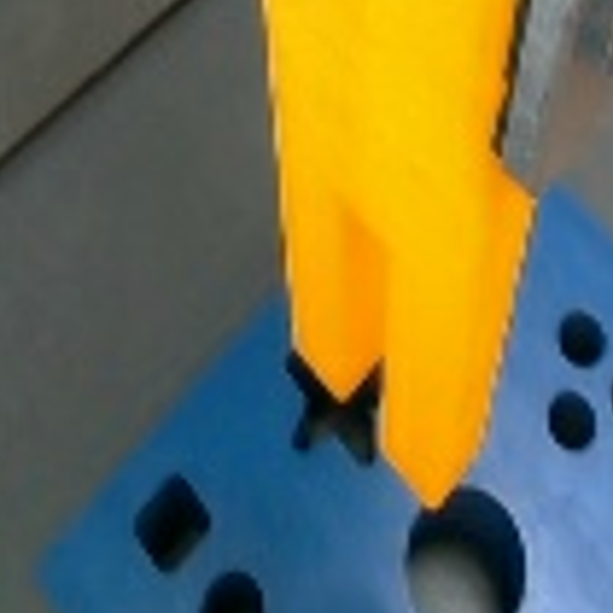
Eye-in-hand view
How far off is the blue board at x=172, y=493 from whoever took this picture? Measure in centimetres.
35.0
What is the distance between the camera and the spot at x=265, y=96? Measure in centimetres.
45.5
By how much does the camera's distance to the spot at x=160, y=458 exceed its distance to the spot at x=353, y=242? Measure in centimetres.
14.0
what is distance of the spot at x=516, y=575 to the camera
Measure in centimetres.
34.2
The spot at x=464, y=137 — depth? Measure in centimetres.
14.3
